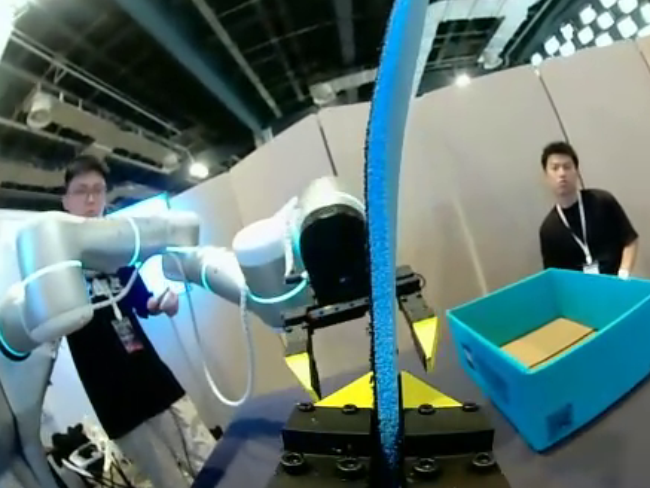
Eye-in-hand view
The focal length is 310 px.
Prompt: I want to know how far the surface at x=299, y=103 is from the surface at x=252, y=43. In feet, please. Number only.
Response: 5.8

Prompt: Quick check: how far is the surface at x=171, y=72 from the surface at x=153, y=180? In feet, please. Number only.
Response: 10.2

Prompt: What's the 3D distance the surface at x=635, y=130 to the surface at x=616, y=81? In feet, please. Number only.
Response: 1.1

Prompt: Is the surface at x=153, y=180 nearer the camera than the surface at x=171, y=72, or is it the reverse?
Response: surface at x=171, y=72

Prompt: So how far away from us is the surface at x=476, y=14 in this picture? In feet, please. Number only.
Response: 12.5

Prompt: Where along the depth axis is the surface at x=635, y=130, counting from the camera? In feet, please. Number only.
Response: 3.5

Prompt: What's the range from the camera to the surface at x=616, y=81? In feet, please. Number only.
Response: 3.5

